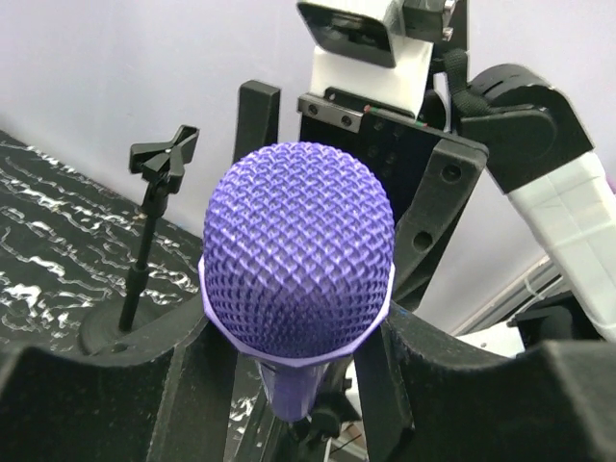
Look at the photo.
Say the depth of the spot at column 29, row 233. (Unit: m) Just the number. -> 0.569
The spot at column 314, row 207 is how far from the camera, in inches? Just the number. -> 3.0
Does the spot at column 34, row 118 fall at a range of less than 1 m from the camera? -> Yes.
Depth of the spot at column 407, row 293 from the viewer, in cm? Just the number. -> 20.1
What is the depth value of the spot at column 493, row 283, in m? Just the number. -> 0.679
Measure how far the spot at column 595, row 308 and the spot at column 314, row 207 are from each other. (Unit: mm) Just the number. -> 328
